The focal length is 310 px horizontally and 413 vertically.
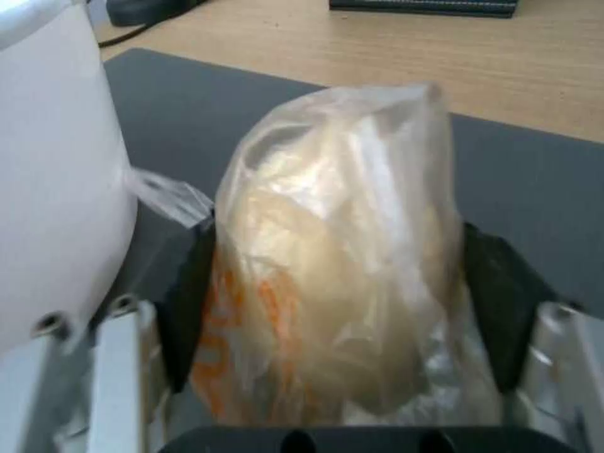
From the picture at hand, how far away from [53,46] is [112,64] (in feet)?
0.913

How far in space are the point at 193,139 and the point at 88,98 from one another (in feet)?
0.264

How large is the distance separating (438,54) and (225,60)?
0.194 m

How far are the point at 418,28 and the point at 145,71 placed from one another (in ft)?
0.882

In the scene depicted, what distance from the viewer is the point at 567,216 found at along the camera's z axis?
129mm

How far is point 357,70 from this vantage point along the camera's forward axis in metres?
0.246

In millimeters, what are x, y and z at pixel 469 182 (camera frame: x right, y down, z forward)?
(80, -17, 150)

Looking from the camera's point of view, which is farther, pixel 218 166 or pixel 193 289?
pixel 218 166

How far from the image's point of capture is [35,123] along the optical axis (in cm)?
11.4

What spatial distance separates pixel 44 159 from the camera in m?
0.119

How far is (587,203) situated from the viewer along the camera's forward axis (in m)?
0.132

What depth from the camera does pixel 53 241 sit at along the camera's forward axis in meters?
0.127

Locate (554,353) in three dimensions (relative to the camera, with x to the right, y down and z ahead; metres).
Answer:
(0.064, 0.024, 0.079)

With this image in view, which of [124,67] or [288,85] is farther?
[124,67]

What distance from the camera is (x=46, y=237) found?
4.87 inches

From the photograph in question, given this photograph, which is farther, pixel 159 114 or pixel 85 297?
pixel 159 114

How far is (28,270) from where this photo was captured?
119 mm
